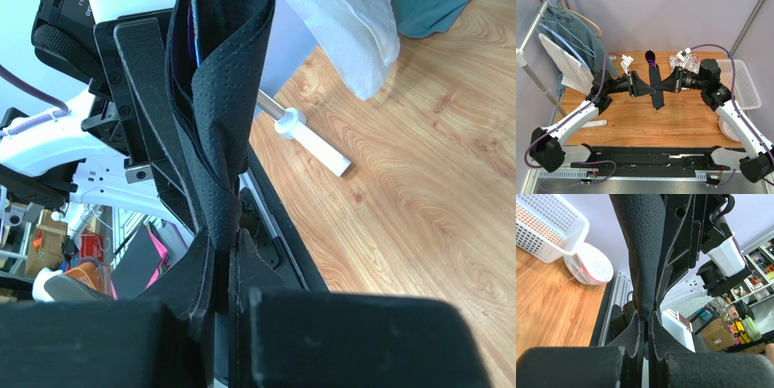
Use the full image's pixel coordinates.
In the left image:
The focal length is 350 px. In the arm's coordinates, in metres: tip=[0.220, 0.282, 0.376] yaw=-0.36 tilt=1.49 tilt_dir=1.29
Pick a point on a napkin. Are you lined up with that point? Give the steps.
Napkin: at (222, 130)
Where the gripper would land if lowered straight down: (480, 338)
Gap right in the picture ≈ 0.042 m (measured in the arm's xy plane; from this camera angle, the point appears left of the landing spot)
Gap up in the picture ≈ 0.006 m
Picture right, in the arm's axes = (cos(yaw), sin(yaw)) = (cos(-0.36), sin(-0.36)) = (0.936, -0.352)
Picture up, in the arm's axes = (-sin(yaw), cos(yaw)) = (0.352, 0.936)
Move = gap right × picture right + gap up × picture up = 0.042 × (0.936, -0.352) + 0.006 × (0.352, 0.936) = (0.041, -0.009) m
New position = tip + move = (0.220, 0.282) + (0.041, -0.009) = (0.261, 0.273) m
Length of the move = √(0.041² + (-0.009)²) = 0.042 m
Lined up (within 0.02 m)? 0.042 ≥ 0.02, so no
